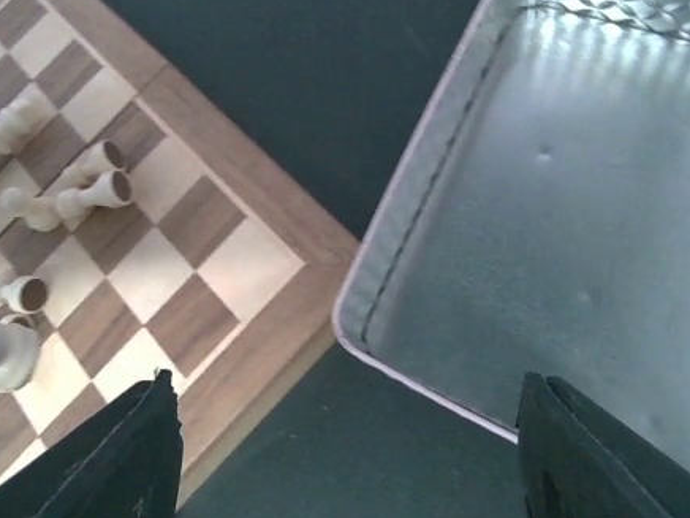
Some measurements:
Q1. What's the straight-line gap from fingertip to the board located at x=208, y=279 in millimeters?
A1. ~163 millimetres

Q2. Is the separation between the pawn located at x=109, y=192 and the tool tip below 440 millimetres?
A2. yes

